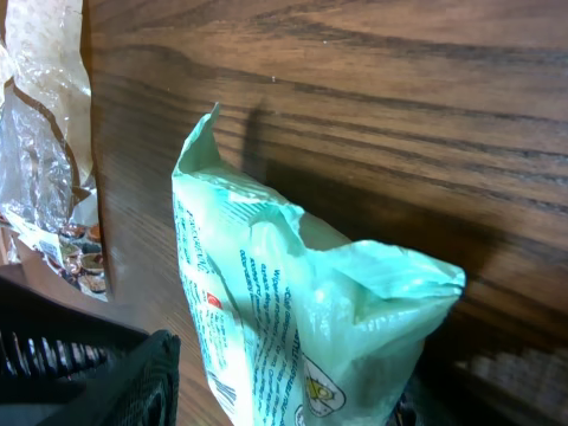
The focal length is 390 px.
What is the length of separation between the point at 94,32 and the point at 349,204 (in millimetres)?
154

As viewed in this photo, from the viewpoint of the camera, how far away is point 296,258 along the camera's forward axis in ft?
0.236

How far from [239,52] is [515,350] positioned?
98 mm

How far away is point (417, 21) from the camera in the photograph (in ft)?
0.226

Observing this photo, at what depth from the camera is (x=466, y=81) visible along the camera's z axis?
2.59 inches

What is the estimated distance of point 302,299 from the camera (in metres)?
0.072

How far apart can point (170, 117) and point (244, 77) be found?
4.9cm

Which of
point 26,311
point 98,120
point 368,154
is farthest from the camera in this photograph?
point 98,120

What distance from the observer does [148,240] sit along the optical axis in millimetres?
200

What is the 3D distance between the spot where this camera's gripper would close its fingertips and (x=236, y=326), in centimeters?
1.6

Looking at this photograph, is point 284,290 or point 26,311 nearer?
point 284,290

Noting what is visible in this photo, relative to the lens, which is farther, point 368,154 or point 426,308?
point 368,154

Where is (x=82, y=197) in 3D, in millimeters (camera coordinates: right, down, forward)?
(-123, -10, 235)

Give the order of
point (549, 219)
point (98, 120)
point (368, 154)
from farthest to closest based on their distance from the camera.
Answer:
point (98, 120)
point (368, 154)
point (549, 219)

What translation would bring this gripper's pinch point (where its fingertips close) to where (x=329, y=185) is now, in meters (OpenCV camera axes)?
(0.010, -0.041, 0.002)

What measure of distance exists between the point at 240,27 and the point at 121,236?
16.7 centimetres

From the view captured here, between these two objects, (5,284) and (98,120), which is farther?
(98,120)

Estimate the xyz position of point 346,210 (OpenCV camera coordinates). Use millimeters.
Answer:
(15, -1, 95)

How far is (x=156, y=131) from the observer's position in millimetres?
158

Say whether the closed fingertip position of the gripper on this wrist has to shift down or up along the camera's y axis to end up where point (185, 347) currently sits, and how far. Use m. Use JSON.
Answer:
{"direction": "down", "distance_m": 0.037}

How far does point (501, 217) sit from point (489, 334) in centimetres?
2.5

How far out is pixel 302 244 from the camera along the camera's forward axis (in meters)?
0.073

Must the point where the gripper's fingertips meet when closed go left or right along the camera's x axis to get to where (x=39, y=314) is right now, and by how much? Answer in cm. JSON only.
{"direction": "left", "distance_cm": 8.2}

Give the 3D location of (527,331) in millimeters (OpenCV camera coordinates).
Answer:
(46, 22, 70)

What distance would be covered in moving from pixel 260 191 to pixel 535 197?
0.173ft

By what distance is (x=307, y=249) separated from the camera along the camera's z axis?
7.1cm

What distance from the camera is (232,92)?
0.114 metres
